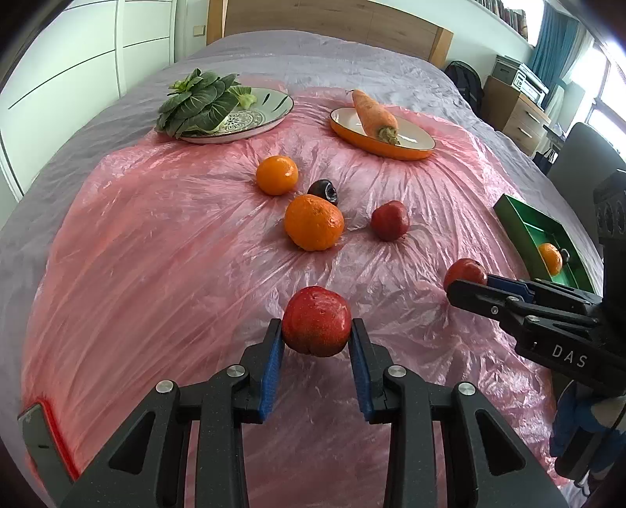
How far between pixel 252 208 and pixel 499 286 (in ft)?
0.66

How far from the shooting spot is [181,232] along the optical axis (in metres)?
0.15

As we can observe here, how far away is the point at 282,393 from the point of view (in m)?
0.11

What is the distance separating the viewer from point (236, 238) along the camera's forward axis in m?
0.16

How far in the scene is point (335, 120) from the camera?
0.996 feet

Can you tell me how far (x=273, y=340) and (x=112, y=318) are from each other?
112 millimetres

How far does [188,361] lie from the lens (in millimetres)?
111

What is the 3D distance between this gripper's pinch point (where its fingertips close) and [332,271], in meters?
0.05

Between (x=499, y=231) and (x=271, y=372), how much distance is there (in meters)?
0.28

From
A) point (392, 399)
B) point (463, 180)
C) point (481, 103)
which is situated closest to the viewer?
point (392, 399)

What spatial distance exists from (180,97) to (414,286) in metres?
0.33

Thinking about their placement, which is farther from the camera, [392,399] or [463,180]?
[463,180]

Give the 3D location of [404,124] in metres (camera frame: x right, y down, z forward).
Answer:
(0.160, -0.245, 0.351)

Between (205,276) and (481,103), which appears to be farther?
(481,103)

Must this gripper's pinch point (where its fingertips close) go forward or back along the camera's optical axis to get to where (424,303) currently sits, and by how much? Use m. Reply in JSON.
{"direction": "forward", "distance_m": 0.024}

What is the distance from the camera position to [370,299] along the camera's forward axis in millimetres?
156

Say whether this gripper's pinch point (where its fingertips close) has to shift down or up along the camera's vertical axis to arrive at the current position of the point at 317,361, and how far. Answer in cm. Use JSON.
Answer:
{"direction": "down", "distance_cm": 2.0}

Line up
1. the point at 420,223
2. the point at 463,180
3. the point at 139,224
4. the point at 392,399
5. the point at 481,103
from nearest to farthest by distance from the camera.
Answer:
the point at 392,399 < the point at 139,224 < the point at 420,223 < the point at 463,180 < the point at 481,103

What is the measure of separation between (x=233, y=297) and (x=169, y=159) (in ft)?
0.59

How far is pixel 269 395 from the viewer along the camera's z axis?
0.246 feet

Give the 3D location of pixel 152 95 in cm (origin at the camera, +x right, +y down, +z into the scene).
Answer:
(-35.8, -37.3, 34.3)

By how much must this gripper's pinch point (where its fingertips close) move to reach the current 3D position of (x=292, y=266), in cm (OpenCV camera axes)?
(-1.5, -3.3, 3.3)

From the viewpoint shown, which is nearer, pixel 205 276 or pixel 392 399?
pixel 392 399

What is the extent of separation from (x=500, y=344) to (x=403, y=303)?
0.319ft

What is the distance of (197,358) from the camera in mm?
114

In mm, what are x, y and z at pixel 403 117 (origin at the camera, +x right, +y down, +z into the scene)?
(166, -272, 366)

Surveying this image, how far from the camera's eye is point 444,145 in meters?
0.32
